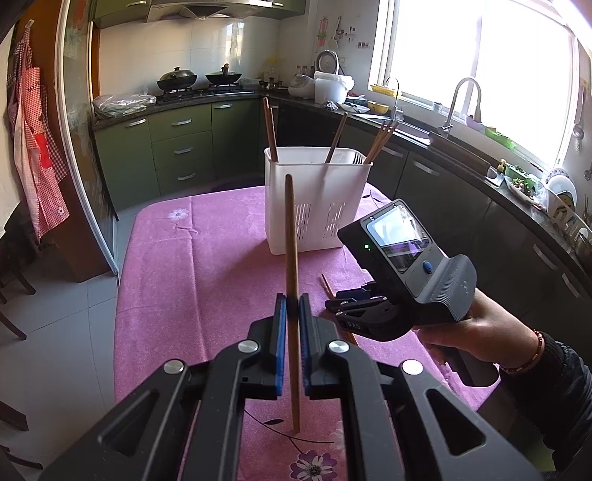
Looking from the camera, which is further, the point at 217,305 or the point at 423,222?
the point at 423,222

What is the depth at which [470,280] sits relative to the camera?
16.1 cm

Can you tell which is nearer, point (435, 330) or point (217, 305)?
point (435, 330)

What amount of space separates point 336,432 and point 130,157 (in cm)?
180.0

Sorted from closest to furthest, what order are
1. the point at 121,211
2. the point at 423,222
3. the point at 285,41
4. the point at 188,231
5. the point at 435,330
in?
the point at 435,330 < the point at 188,231 < the point at 423,222 < the point at 121,211 < the point at 285,41

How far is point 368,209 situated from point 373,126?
66.2 centimetres

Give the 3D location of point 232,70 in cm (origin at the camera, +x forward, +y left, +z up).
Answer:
(175.0, 59.0, 160.8)

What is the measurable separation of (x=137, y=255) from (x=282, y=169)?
28.7 cm

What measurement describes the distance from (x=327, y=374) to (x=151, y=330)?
0.898 feet

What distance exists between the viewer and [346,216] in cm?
36.0

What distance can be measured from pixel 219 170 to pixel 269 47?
1417mm

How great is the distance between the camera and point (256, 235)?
1.343 feet

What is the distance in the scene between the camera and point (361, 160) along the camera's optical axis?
12.86 inches

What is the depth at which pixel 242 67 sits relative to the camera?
1.78 meters

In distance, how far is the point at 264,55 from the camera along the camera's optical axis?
1819 mm

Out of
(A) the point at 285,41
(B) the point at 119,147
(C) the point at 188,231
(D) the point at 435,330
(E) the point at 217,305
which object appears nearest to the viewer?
(D) the point at 435,330

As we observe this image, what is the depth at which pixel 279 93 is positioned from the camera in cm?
160.5

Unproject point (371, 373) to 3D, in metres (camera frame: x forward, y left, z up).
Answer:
(0.065, -0.025, -0.042)

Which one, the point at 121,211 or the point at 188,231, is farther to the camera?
the point at 121,211

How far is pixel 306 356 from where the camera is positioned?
0.260 feet

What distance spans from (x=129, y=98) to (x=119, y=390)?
69.51 inches

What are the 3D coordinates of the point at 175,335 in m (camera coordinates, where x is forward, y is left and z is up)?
(0.250, 0.150, -0.118)

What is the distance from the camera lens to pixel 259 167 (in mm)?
2013
